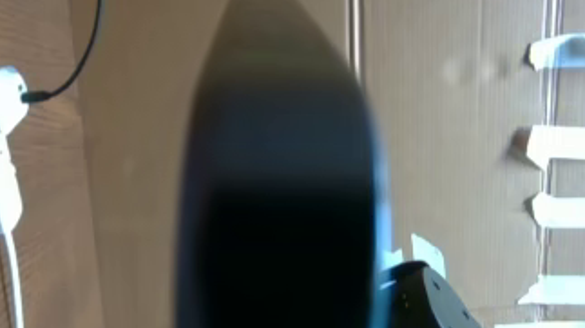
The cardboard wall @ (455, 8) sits 99cm from the camera.
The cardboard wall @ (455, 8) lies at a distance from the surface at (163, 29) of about 46cm.
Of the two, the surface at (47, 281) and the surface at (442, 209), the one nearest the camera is the surface at (47, 281).
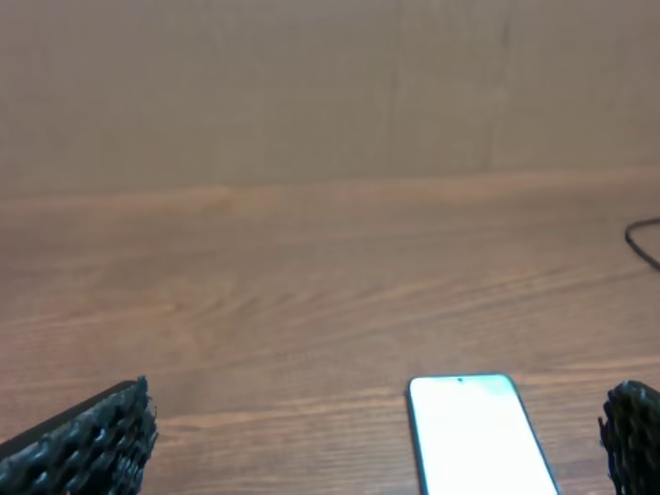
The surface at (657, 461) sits 7cm from the camera.
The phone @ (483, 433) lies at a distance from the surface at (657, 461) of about 22cm.
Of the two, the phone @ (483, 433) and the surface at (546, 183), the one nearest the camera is the phone @ (483, 433).
